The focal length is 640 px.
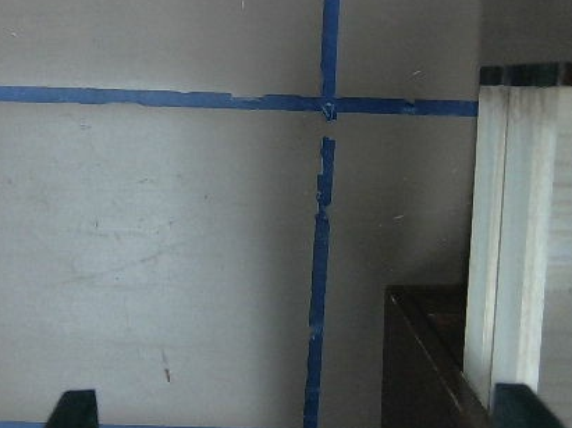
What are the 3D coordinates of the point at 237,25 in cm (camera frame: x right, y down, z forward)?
(-3.1, -12.1, 40.4)

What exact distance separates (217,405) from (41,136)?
22.6cm

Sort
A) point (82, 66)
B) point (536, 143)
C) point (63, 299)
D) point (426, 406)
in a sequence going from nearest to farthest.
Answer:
point (536, 143), point (426, 406), point (82, 66), point (63, 299)

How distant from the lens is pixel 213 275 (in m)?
0.45

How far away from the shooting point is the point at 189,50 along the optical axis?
0.41 m

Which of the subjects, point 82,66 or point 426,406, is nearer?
point 426,406

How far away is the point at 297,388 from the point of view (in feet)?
1.54

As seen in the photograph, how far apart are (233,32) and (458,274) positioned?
22.4cm

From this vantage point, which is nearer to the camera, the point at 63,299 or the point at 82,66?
the point at 82,66

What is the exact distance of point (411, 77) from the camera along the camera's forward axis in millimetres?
419

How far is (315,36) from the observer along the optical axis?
1.341 ft

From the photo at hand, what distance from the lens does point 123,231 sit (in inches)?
17.09

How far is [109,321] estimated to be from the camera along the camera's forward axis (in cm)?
45.0

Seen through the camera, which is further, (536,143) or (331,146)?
(331,146)

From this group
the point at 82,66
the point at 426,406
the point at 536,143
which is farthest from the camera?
the point at 82,66

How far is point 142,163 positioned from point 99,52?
0.255ft

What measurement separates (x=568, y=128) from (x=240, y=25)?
20.4 centimetres

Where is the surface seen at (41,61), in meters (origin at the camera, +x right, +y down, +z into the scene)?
(-0.159, -0.099, 0.402)

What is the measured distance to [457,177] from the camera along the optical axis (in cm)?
43.8

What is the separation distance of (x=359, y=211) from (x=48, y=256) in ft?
0.71

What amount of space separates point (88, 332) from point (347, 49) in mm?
264

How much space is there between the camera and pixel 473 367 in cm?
33.2

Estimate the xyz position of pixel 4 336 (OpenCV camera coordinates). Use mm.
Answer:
(-198, 87, 448)
